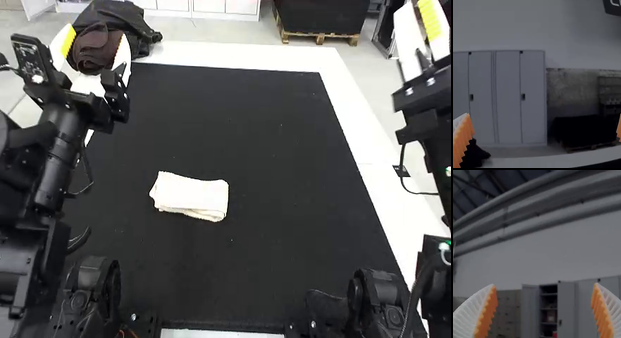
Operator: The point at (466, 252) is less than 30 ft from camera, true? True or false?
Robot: True
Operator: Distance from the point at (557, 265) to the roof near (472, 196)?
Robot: About 11.0 ft
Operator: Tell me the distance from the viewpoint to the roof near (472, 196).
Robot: About 17.7 ft
